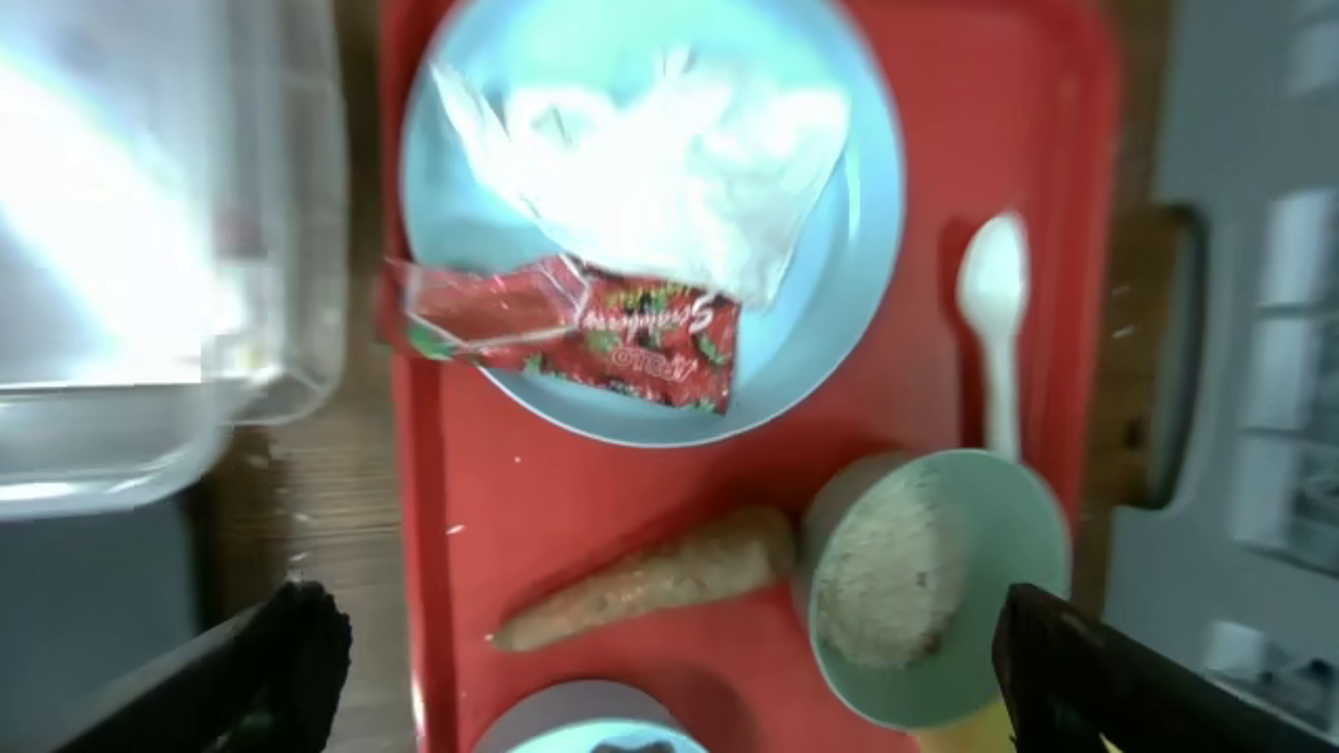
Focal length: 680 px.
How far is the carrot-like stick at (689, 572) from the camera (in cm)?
26.5
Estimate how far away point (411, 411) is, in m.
0.247
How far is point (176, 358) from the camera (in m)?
0.229
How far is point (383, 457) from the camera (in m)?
0.255
